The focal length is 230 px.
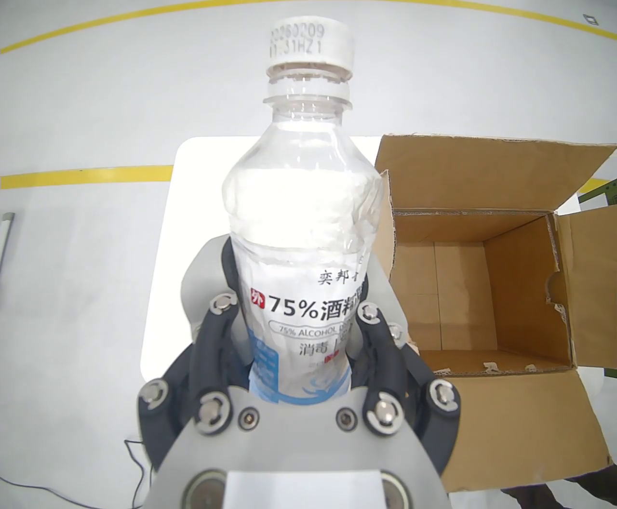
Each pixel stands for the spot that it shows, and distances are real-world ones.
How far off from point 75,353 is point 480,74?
276.7cm

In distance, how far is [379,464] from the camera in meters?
0.050

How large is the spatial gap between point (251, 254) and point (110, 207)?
5.089 ft

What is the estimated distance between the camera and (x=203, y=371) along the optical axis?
70 mm

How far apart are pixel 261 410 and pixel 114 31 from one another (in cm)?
268.3

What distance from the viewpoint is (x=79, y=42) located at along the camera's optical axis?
1.540 metres

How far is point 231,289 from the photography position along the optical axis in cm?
10.0

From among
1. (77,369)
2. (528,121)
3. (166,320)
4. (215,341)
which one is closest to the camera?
(215,341)

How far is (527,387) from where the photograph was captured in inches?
10.38

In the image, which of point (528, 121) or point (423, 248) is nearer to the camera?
point (423, 248)

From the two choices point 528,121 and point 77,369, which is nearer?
point 77,369

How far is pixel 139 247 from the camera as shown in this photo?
1.161 metres

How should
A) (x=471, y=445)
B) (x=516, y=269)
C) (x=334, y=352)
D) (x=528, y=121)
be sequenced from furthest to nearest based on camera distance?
(x=528, y=121), (x=516, y=269), (x=471, y=445), (x=334, y=352)

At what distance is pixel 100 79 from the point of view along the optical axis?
56.38 inches

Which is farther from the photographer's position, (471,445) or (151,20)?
(151,20)

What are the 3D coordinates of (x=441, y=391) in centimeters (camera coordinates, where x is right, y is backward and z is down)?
(4.6, -7.2, 4.4)

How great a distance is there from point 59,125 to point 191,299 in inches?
85.31

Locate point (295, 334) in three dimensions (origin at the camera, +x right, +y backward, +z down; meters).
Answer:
(-0.002, -0.093, 0.031)

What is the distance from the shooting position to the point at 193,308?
0.099 meters

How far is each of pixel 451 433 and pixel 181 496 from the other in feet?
0.237

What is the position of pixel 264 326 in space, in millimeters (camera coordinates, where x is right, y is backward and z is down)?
(-15, -96, 29)

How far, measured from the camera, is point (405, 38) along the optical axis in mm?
1408

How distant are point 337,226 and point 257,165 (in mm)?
36
